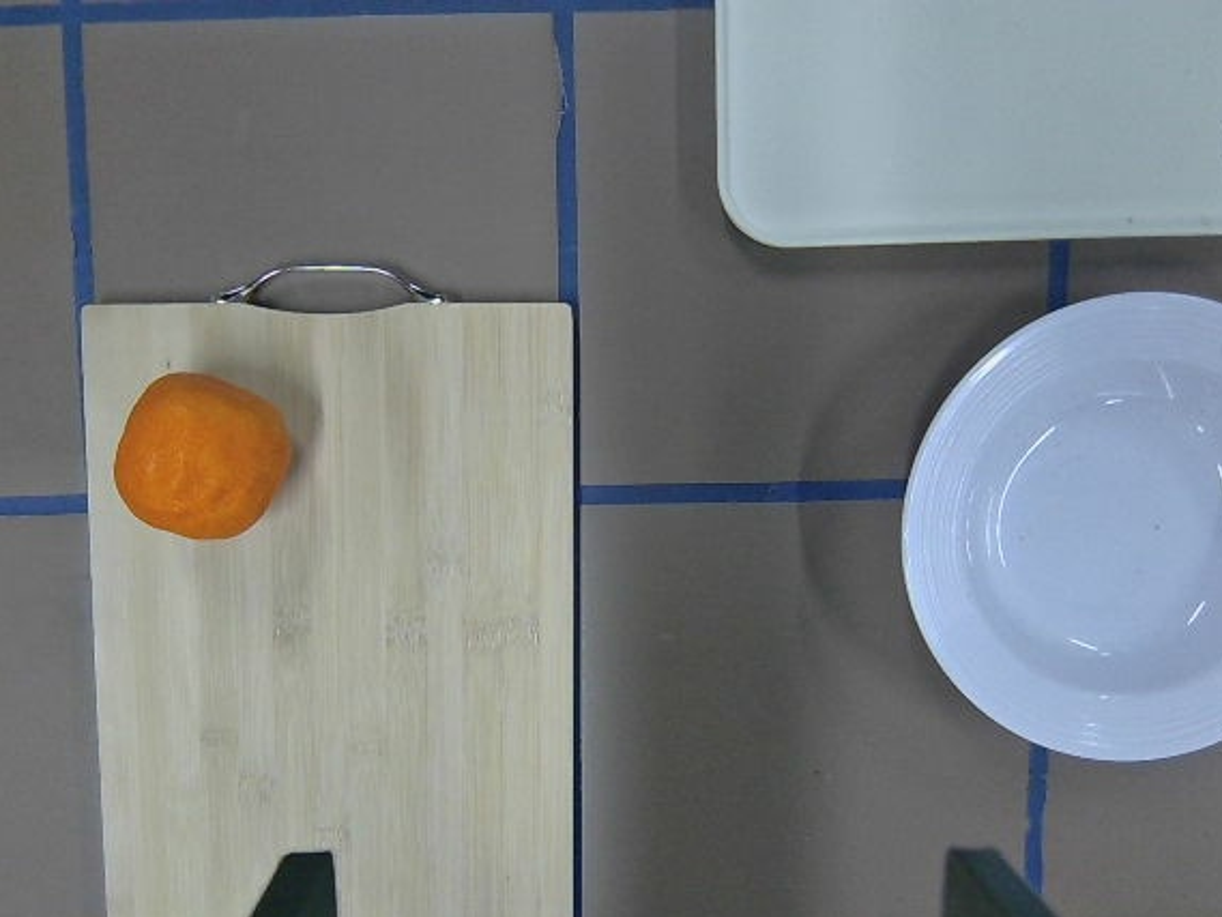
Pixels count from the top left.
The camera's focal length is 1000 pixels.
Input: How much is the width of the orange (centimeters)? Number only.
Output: 7.1
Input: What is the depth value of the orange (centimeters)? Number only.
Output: 42.4
